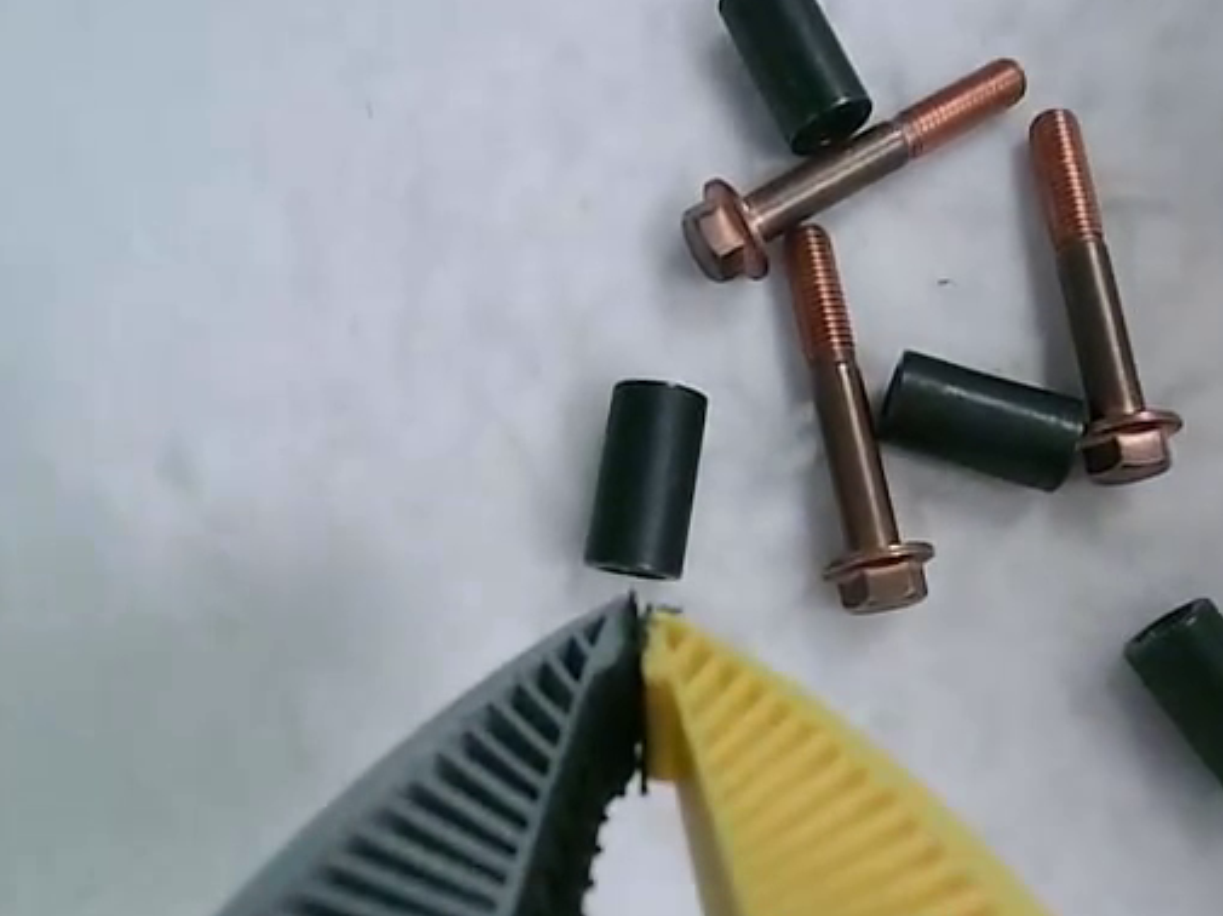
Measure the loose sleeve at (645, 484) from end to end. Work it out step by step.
Physical span ≈ 3.5 cm
Opposite edges: (631, 574), (662, 380)
Apparent span = √((662 − 631)² + (574 − 380)²) = 196 px
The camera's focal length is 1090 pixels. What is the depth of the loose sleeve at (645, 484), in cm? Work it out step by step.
Distance from the camera = focal length × physical span ÷ apparent span = 1090 × 3.5 ÷ 196 = 19.5 cm
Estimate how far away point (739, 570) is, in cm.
20.3
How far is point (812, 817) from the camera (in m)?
0.100
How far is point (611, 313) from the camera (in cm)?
21.3
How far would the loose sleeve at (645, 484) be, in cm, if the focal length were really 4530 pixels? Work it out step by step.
Distance from the camera = focal length × physical span ÷ apparent span = 4530 × 3.5 ÷ 196 = 80.9 cm
